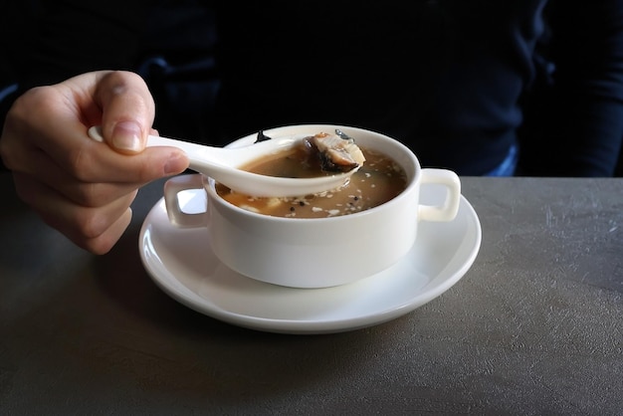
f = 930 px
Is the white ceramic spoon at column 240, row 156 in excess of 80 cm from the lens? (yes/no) No
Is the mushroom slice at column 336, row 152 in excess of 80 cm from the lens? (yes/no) No
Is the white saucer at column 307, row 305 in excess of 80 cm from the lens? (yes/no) No
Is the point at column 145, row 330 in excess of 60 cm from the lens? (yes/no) No
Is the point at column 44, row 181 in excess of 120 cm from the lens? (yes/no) No
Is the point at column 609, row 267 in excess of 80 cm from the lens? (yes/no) No
